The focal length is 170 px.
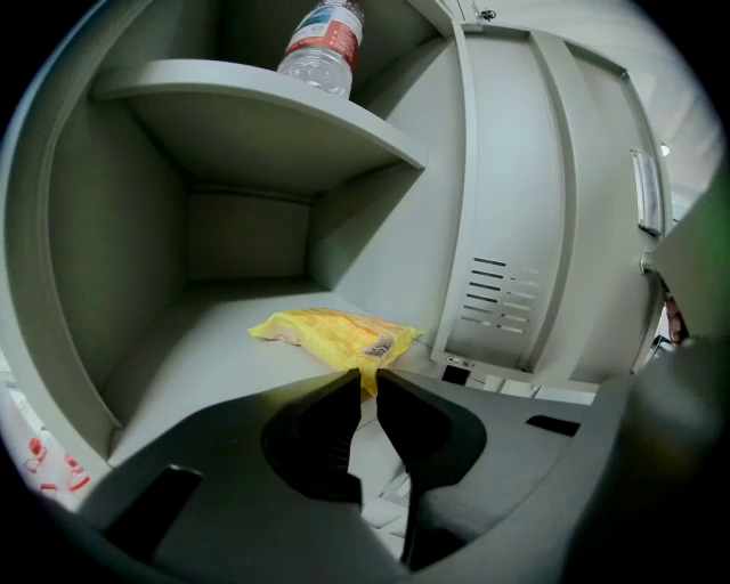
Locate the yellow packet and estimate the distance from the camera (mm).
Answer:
(338,338), 136 mm

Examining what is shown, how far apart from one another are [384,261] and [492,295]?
0.13 metres

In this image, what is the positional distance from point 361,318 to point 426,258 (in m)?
0.09

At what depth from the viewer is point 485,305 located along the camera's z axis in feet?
0.45

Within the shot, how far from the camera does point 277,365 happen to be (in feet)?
0.40

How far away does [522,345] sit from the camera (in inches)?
4.72

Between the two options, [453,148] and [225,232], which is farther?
[225,232]

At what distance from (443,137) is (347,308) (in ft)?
0.84

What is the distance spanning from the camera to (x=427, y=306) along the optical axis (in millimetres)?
180

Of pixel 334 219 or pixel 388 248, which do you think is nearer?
pixel 388 248

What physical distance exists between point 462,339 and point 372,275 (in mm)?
145

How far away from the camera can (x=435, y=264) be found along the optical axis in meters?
0.17

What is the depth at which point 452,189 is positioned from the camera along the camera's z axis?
5.67 inches

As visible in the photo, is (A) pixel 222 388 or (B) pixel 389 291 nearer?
(A) pixel 222 388

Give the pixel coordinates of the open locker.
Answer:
[171, 365]

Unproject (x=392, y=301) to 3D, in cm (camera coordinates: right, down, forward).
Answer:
(3.5, 1.5, 21.9)

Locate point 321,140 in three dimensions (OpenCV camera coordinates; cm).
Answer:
(-4.6, -15.5, 14.2)

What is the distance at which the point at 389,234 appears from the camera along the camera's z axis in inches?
8.45

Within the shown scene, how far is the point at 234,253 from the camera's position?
35.5 centimetres
